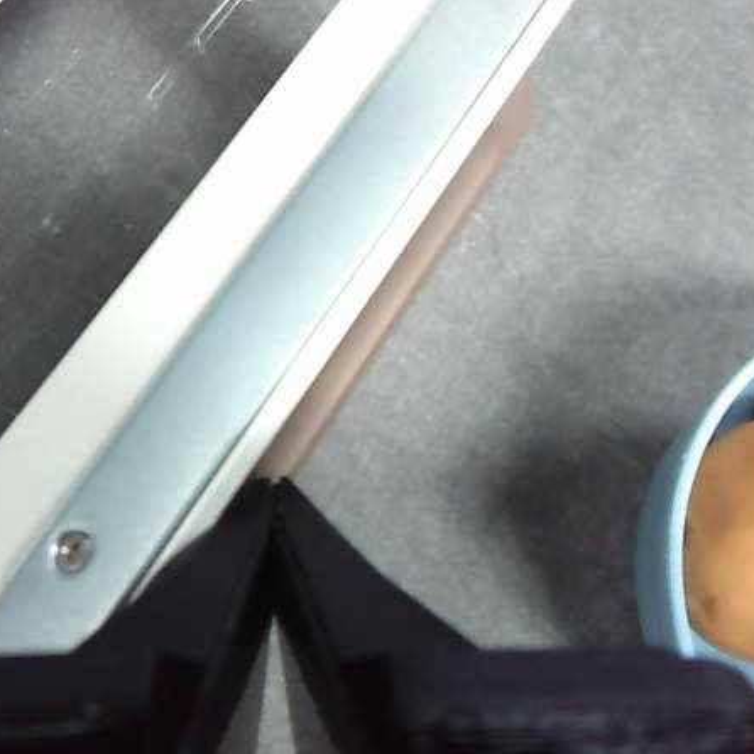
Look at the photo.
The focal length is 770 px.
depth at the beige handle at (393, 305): 14.6 cm
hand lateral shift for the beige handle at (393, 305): right by 2.2 cm
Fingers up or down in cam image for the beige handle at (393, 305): up
